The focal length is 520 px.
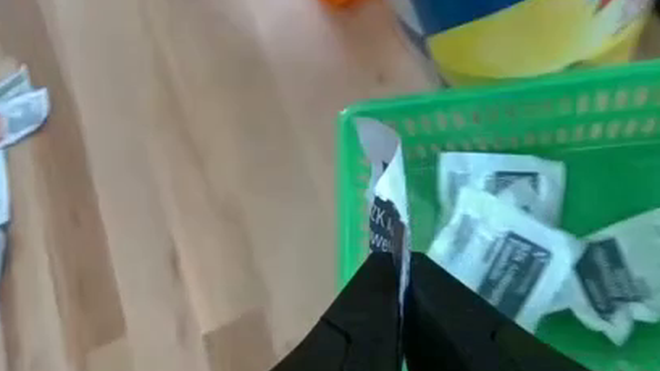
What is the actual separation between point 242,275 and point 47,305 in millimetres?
133

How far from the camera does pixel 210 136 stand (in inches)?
12.13

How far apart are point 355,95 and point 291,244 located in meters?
0.087

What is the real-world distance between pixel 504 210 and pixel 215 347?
163mm

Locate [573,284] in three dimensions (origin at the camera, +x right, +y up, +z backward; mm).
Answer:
(99, -40, -208)

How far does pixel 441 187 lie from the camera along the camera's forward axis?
240 millimetres

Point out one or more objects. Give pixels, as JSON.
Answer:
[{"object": "white packet", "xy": [386, 221]}]

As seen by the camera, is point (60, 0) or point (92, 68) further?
point (60, 0)

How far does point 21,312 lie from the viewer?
1.068 feet

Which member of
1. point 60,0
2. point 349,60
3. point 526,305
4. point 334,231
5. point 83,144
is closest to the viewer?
point 526,305

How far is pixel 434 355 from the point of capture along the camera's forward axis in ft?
0.241

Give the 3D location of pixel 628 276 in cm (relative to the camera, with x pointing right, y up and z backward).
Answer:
(12.1, -3.7, -20.6)

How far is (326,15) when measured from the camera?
0.987 ft

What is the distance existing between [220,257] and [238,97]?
94 mm

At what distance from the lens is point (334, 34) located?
0.295m

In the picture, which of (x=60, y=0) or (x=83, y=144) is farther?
(x=60, y=0)

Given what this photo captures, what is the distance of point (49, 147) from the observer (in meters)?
0.351

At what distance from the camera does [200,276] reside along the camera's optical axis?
288 millimetres
